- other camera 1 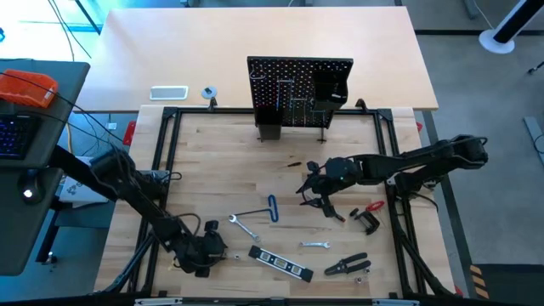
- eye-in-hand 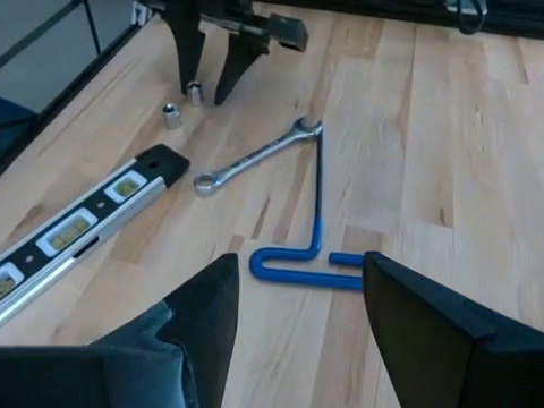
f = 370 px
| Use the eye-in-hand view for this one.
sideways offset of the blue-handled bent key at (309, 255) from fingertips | right 2.1 cm |
